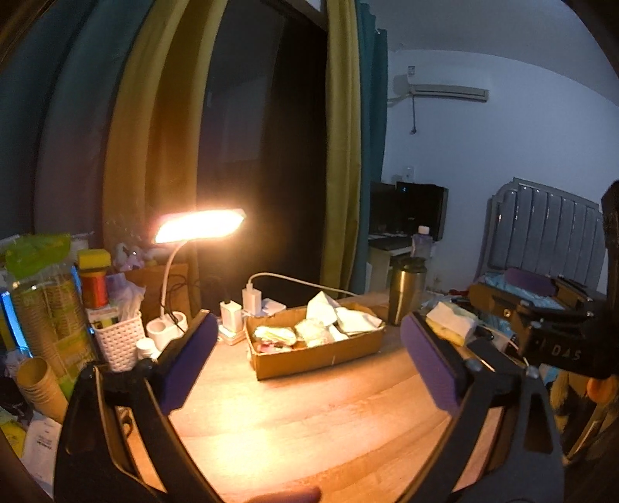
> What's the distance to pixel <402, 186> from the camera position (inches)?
roughly 74 inches
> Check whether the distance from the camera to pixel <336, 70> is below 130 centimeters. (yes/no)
yes
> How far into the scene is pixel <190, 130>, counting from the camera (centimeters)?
roughly 47 centimeters
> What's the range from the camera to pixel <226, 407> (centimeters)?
roughly 30 centimeters
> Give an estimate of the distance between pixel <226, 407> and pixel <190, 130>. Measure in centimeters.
roughly 59 centimeters
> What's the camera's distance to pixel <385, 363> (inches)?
roughly 17 inches
